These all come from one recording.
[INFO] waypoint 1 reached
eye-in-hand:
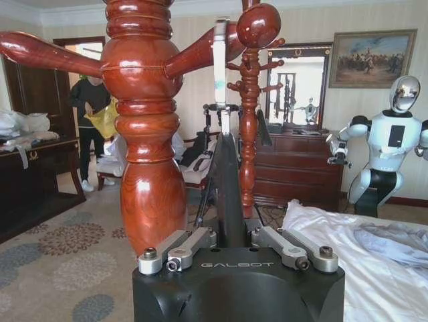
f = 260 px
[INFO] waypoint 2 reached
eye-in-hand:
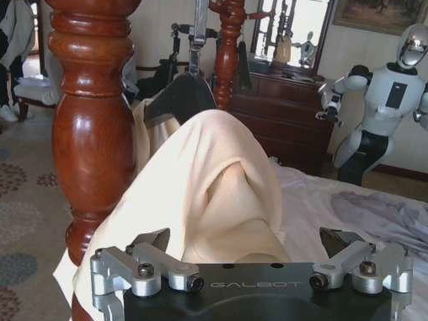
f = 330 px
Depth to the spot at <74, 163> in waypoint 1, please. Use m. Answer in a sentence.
Relative to the camera, the spot at <74, 163> in waypoint 1 sits at a depth of 3.12 meters.
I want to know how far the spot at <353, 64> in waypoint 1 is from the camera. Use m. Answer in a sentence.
The camera sees the spot at <353, 64> in waypoint 1 at a depth of 3.04 meters.
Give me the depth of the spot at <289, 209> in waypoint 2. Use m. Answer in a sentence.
The spot at <289, 209> in waypoint 2 appears at a camera distance of 1.40 meters.
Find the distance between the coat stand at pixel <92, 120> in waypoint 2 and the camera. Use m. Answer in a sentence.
The coat stand at pixel <92, 120> in waypoint 2 sits 0.31 meters from the camera.
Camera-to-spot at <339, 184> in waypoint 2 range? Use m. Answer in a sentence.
Relative to the camera, the spot at <339, 184> in waypoint 2 sits at a depth of 1.68 meters.
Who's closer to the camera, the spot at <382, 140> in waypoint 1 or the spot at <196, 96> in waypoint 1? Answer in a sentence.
Measured from the camera, the closer of the spot at <382, 140> in waypoint 1 and the spot at <196, 96> in waypoint 1 is the spot at <382, 140> in waypoint 1.
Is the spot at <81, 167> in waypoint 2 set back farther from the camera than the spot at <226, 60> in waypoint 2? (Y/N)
N
